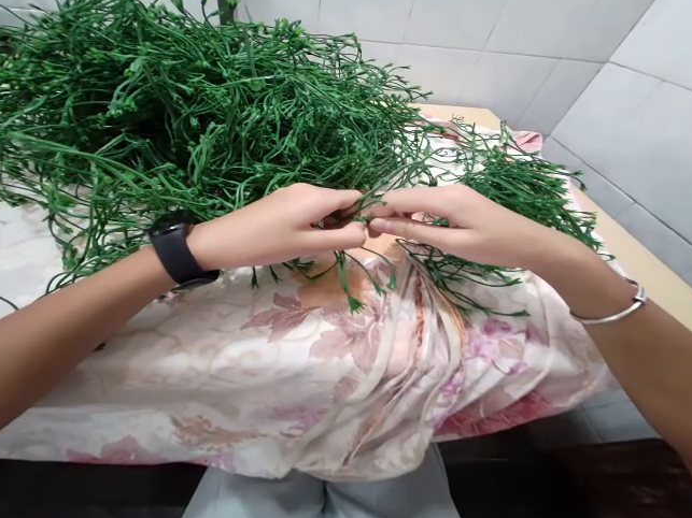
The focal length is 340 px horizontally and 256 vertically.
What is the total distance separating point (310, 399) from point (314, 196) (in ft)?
0.648

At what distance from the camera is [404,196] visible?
0.696 ft

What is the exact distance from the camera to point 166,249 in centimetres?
17.5

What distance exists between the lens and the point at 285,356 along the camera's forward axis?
0.240 m

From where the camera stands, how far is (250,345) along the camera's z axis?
0.239 meters

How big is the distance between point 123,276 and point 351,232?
128mm

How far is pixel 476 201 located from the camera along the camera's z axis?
0.659 ft

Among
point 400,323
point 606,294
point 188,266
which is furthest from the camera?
point 400,323

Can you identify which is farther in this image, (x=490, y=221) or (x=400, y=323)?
(x=400, y=323)

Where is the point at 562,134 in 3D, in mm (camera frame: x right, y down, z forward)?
(468, -356, 694)

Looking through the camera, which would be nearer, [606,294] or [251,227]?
[251,227]

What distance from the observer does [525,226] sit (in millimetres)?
200

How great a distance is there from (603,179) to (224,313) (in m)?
0.713

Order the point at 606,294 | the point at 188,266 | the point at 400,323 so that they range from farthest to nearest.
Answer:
1. the point at 400,323
2. the point at 606,294
3. the point at 188,266

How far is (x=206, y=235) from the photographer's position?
18.2cm

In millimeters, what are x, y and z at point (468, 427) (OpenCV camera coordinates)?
(114, 204, 380)

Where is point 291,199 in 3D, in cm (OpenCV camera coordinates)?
(-3.2, -4.7, 19.4)

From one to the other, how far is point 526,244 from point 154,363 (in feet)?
0.808

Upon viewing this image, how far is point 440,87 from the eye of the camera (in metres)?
0.600

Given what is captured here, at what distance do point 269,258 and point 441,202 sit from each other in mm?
110

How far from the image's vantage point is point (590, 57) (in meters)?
0.554

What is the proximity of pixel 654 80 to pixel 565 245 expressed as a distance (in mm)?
602
